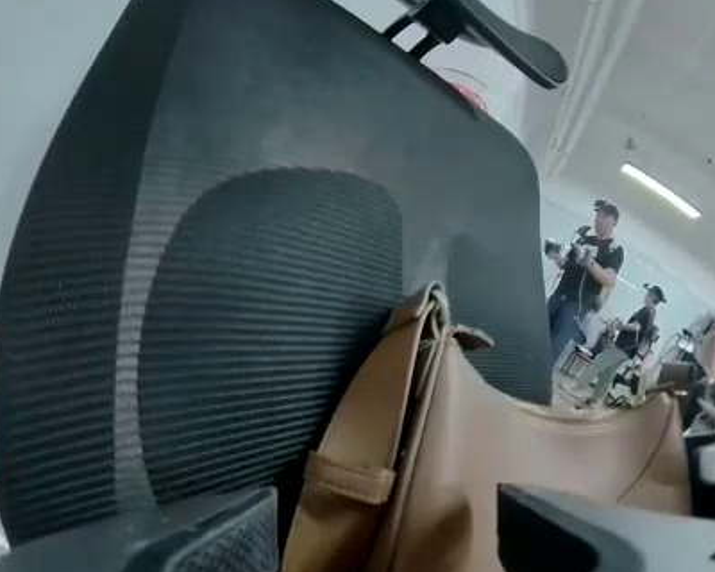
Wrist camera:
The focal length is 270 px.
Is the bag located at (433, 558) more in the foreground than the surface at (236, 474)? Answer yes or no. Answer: Yes.
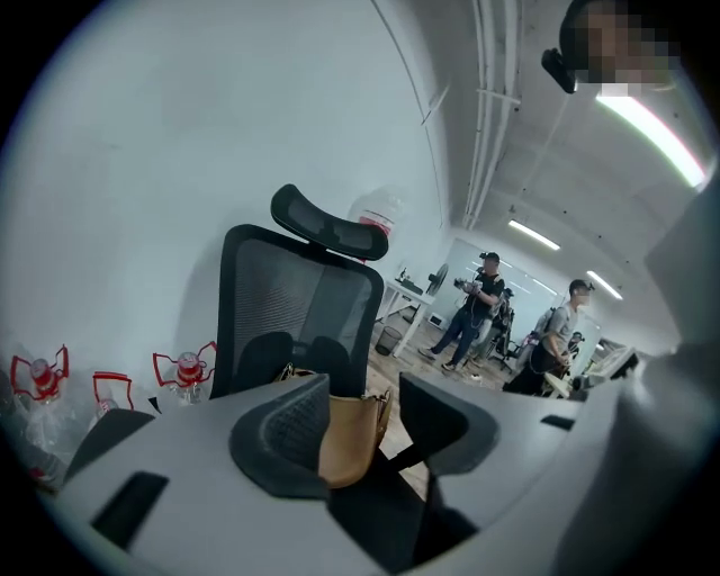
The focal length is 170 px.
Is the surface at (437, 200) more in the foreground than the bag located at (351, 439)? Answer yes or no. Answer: No.
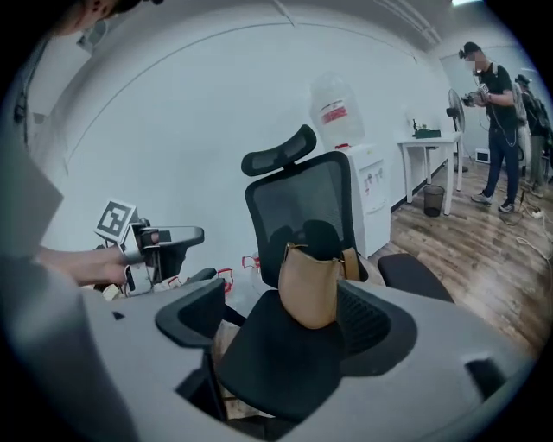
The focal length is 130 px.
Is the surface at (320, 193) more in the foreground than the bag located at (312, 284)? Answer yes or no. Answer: No.
